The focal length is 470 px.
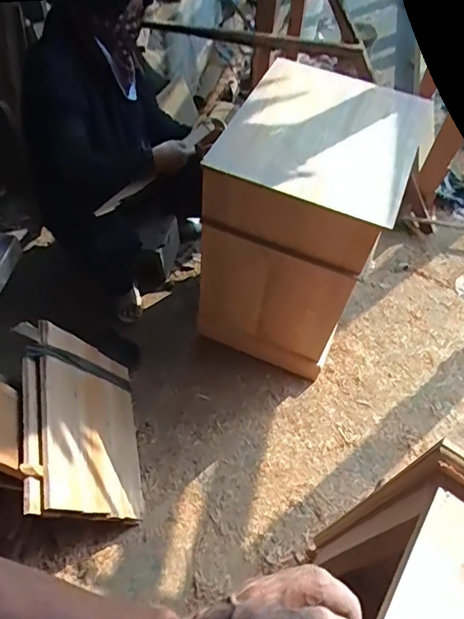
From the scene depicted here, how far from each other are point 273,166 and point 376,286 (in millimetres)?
940

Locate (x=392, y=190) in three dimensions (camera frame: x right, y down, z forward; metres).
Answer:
(0.335, -0.247, 0.988)

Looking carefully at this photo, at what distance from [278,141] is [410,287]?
1019mm

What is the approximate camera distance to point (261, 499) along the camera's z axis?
136.4 centimetres

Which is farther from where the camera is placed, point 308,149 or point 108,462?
point 108,462

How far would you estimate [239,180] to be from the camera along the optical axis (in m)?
1.040

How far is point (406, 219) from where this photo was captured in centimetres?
196.6

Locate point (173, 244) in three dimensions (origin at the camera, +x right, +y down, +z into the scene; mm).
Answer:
(-217, -241, 1750)

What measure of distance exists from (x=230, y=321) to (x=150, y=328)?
348 millimetres

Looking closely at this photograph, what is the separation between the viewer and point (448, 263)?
6.289 feet

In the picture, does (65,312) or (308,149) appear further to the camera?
(65,312)

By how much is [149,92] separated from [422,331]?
1.213 m

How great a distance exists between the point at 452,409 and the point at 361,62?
1155 mm

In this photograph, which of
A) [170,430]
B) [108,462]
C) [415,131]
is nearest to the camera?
[415,131]

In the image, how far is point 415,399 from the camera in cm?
154.3

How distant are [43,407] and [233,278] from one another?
0.624 meters

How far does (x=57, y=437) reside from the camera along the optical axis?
112.4 cm

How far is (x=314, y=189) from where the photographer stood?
990mm

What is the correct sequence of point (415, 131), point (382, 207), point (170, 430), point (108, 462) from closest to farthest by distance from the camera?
point (382, 207), point (415, 131), point (108, 462), point (170, 430)

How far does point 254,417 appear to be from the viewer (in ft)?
4.959

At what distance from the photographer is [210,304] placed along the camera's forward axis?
5.113 feet

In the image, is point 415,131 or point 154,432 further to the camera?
point 154,432

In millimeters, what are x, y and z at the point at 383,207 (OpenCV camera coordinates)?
(308, -206, 964)
